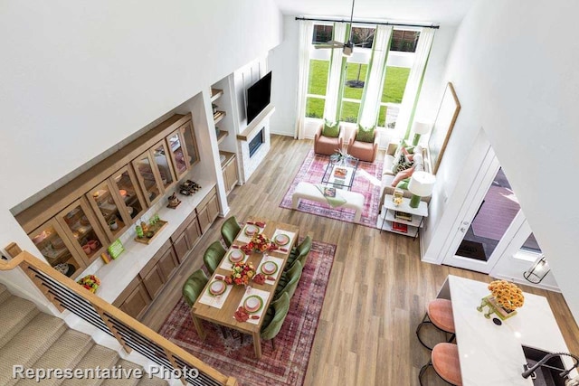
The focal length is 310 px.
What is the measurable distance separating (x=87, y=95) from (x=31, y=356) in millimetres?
2188

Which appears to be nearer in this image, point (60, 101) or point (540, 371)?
point (60, 101)

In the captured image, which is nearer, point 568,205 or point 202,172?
point 568,205

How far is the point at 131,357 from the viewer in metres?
2.76

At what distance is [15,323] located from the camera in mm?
2539

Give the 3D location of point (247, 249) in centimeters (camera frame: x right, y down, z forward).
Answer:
(-59, 79, 436)

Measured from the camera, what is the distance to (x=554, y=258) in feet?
6.93

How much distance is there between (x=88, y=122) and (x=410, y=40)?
7312mm

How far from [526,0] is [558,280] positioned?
268 centimetres

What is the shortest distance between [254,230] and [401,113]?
5.19m

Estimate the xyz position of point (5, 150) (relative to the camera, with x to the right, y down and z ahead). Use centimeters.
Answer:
(-205, -31, 223)

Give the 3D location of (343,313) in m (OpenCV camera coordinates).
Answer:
(0.78, 1.74, 4.46)

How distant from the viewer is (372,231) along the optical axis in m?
5.89

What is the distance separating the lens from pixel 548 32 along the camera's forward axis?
2.46 metres

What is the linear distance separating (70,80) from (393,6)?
5.73 m

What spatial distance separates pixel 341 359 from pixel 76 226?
3.46 meters

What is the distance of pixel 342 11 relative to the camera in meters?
6.52

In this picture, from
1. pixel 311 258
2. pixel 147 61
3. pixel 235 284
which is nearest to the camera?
pixel 147 61

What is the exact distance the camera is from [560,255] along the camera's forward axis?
6.72 feet

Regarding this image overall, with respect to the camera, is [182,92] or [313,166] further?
[313,166]

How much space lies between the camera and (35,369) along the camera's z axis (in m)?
2.42

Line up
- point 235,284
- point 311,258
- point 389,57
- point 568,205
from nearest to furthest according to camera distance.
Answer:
1. point 568,205
2. point 235,284
3. point 311,258
4. point 389,57

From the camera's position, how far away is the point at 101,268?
3.82 metres
